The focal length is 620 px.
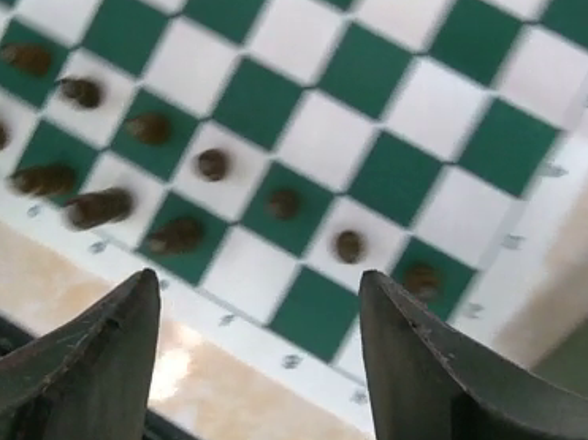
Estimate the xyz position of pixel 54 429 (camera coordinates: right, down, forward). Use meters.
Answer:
(-0.029, 0.025, 0.074)

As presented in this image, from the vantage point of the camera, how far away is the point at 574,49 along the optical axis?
0.282 m

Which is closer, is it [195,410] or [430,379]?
[430,379]

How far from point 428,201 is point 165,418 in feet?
0.553

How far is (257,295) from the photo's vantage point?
0.302m

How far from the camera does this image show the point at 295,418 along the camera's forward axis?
1.006 ft

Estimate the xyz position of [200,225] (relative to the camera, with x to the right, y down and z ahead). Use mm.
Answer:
(-46, 3, 301)

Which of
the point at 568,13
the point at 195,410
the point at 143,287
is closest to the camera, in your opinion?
the point at 143,287

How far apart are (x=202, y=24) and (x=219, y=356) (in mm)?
162

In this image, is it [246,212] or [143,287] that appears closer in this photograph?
[143,287]

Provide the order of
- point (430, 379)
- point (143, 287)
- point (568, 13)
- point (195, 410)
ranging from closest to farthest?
point (430, 379) < point (143, 287) < point (568, 13) < point (195, 410)

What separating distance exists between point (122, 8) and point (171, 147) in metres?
0.072

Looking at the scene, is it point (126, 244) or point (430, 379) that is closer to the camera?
point (430, 379)

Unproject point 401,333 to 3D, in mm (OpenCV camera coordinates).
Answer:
(18, 19, 106)

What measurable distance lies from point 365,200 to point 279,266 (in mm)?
52

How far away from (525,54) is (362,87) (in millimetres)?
75

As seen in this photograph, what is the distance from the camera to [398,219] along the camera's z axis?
0.294 meters

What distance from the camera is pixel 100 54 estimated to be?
298 mm

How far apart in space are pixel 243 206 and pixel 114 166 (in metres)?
0.067

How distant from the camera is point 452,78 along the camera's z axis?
0.287m

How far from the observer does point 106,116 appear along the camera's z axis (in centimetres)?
30.0

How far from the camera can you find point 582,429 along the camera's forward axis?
63mm

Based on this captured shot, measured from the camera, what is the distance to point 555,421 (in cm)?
6.7
